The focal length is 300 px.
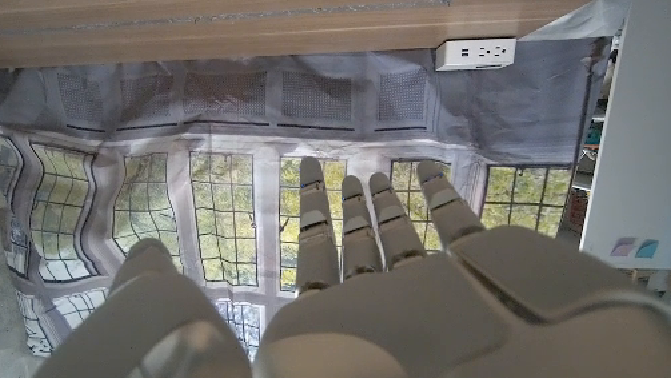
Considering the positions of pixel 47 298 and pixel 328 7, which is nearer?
pixel 328 7

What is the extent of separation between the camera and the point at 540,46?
65.1cm

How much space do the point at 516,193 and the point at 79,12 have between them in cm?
87.3

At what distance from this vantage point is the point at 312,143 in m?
0.71

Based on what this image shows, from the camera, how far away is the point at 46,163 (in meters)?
0.78

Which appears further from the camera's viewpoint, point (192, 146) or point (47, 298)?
point (47, 298)

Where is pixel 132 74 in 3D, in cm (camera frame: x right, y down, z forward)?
(-52.8, -27.1, 75.4)

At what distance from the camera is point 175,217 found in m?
0.75

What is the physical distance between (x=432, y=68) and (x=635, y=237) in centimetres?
128.0

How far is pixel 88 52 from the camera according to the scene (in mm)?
645

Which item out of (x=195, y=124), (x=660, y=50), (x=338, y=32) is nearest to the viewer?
(x=338, y=32)

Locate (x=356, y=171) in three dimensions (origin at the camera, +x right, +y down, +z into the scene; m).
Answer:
(0.048, -0.036, 0.720)

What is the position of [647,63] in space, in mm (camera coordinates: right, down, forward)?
(1187, -434, 1251)

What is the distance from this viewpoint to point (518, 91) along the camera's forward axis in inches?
26.80

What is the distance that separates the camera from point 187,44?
2.005 feet

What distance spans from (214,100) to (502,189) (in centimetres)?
69.8

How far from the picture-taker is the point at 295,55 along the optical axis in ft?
2.37

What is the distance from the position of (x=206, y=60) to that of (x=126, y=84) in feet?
0.77

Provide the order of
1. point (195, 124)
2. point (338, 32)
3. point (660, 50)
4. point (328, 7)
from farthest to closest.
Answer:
point (660, 50), point (195, 124), point (338, 32), point (328, 7)

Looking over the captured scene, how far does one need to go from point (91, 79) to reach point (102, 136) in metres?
0.14

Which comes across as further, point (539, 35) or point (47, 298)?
point (47, 298)

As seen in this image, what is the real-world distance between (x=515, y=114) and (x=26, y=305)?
4.845 feet

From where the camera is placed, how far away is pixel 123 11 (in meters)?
0.43
